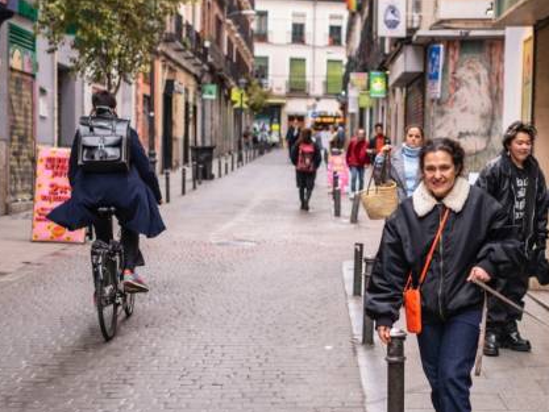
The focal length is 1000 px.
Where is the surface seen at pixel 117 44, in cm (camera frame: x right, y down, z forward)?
(-293, -304, 1923)

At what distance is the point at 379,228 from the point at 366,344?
404 inches

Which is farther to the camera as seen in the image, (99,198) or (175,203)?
(175,203)

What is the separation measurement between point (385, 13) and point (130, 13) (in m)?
6.93

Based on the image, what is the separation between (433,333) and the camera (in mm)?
4659

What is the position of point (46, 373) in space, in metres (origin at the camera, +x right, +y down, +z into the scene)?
(-1.61, 1.19, 7.21)

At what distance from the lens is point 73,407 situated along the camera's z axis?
6.31m

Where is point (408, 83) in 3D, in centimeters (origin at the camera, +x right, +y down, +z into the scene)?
(381, -348, 2847)

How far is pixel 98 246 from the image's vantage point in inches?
332

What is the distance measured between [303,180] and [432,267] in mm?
17061

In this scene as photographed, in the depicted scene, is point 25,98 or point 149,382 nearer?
point 149,382

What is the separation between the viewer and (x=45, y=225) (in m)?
14.7

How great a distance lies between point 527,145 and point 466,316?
303 cm

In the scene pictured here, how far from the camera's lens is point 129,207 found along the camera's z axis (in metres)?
8.64

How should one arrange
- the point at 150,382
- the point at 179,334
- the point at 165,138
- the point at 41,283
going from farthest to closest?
the point at 165,138
the point at 41,283
the point at 179,334
the point at 150,382

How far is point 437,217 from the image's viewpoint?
461 centimetres

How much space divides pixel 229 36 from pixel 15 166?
40.9m

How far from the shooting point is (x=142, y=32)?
64.0 ft

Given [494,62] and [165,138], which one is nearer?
[494,62]

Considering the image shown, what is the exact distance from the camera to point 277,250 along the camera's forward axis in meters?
14.6

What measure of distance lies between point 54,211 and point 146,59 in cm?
1205

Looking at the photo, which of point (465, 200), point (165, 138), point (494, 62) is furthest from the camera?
point (165, 138)

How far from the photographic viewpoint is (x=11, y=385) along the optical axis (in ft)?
22.6
